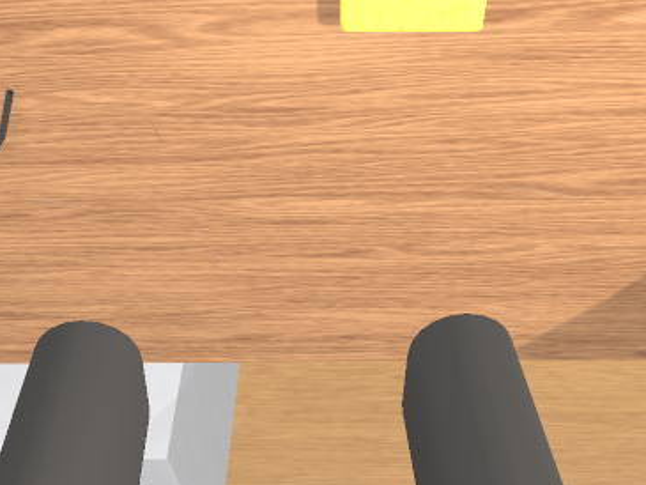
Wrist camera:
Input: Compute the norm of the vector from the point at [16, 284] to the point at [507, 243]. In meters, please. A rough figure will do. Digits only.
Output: 0.35
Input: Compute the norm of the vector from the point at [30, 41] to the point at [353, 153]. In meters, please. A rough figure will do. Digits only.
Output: 0.19
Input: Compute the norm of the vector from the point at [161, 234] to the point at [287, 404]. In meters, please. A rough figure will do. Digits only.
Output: 1.88
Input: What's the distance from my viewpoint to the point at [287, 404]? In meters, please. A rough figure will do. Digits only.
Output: 2.36
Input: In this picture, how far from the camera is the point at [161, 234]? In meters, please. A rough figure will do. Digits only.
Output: 0.54
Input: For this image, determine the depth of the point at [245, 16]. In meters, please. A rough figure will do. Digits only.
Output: 0.42
